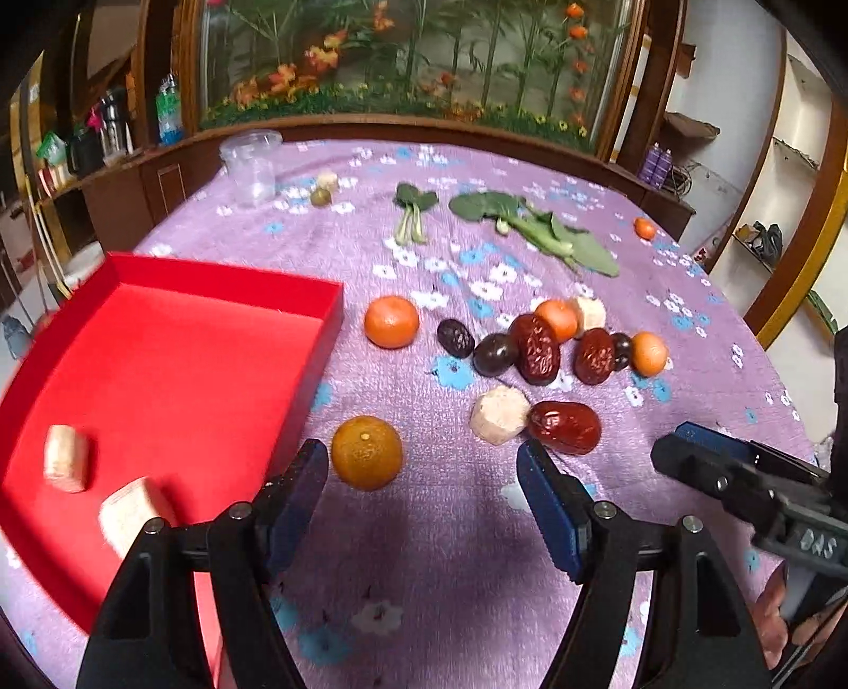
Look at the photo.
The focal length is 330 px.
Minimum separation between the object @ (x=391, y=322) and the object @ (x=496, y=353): 38mm
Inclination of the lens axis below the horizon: 47°
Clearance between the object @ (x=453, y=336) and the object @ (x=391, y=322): 15mm
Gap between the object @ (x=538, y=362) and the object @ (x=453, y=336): 26mm
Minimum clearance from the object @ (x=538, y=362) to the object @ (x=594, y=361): 21mm
